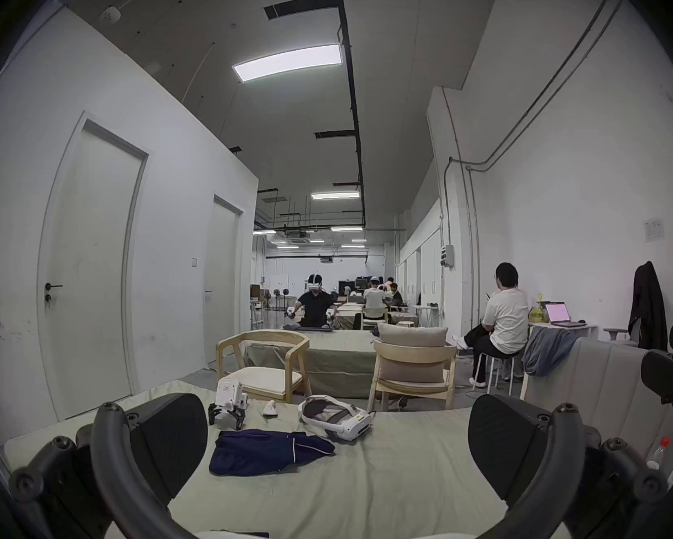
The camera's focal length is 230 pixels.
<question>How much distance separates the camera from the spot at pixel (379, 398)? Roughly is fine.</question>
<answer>6 ft</answer>
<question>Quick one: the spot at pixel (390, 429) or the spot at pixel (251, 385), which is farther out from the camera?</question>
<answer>the spot at pixel (251, 385)</answer>
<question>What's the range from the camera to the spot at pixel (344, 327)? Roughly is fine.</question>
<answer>17 ft</answer>
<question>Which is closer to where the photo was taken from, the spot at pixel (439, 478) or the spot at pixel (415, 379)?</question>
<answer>the spot at pixel (439, 478)</answer>
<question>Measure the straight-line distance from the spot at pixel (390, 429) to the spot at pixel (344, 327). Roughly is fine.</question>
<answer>15 ft</answer>
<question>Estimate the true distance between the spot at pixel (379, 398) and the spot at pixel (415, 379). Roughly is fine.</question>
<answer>3 ft</answer>
